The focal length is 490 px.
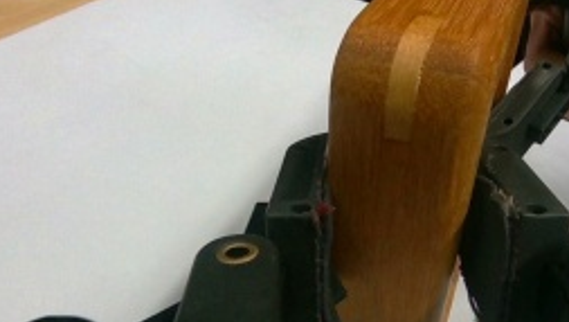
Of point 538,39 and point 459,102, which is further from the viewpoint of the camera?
point 538,39

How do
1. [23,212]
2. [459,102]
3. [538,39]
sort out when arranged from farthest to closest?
[23,212] > [538,39] > [459,102]

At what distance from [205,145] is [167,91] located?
6.6 cm

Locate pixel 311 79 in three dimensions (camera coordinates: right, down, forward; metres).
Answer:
(0.023, -0.067, 0.406)

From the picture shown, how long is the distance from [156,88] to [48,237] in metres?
0.142

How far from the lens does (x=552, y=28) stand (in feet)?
0.685

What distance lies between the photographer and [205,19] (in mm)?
462

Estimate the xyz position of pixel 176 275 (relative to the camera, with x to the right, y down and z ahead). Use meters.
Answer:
(-0.053, 0.058, 0.255)

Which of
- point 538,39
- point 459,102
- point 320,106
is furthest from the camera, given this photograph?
point 320,106

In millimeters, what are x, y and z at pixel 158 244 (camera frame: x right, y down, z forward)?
(-65, 44, 268)

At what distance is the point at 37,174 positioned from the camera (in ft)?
0.974

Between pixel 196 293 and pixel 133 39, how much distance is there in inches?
15.33

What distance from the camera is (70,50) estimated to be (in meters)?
0.397

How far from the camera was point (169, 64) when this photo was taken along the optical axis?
399 millimetres

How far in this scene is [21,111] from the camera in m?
0.336

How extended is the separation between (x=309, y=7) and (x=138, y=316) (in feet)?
1.224

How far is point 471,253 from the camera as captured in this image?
3.31 inches

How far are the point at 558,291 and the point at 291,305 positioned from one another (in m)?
0.041

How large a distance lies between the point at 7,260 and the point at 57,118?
0.112 m

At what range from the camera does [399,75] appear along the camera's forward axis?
6.7cm

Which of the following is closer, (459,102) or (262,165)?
(459,102)

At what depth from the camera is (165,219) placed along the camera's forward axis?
0.923 feet
